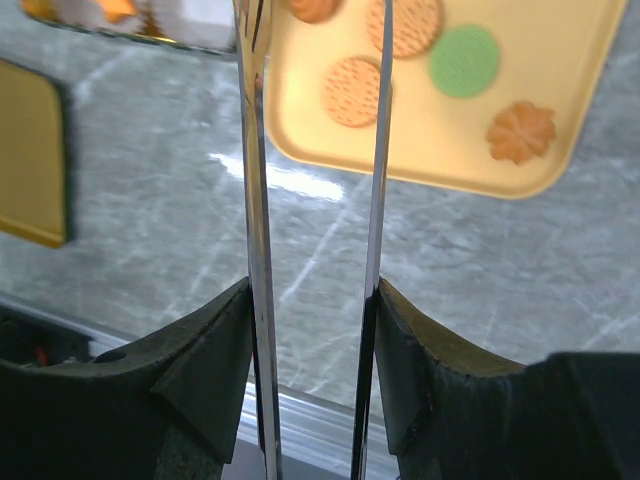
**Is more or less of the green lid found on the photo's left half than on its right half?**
less

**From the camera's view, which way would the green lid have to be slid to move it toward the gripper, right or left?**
left

